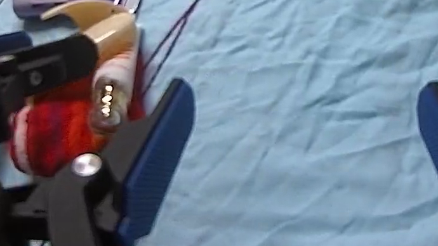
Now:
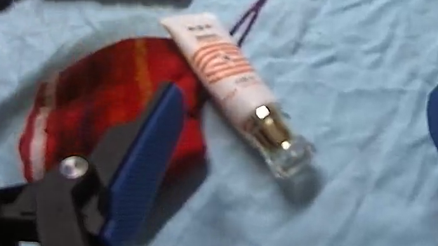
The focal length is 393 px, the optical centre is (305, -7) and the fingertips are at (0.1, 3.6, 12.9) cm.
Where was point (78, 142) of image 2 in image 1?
[55, 146]
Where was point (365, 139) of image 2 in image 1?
[269, 105]
